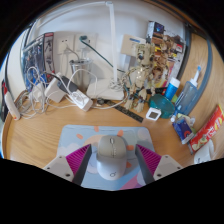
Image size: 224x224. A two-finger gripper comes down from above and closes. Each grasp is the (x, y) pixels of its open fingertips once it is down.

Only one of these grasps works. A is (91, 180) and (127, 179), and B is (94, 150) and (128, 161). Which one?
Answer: B

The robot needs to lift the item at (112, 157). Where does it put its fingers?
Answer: [[91, 157], [129, 157]]

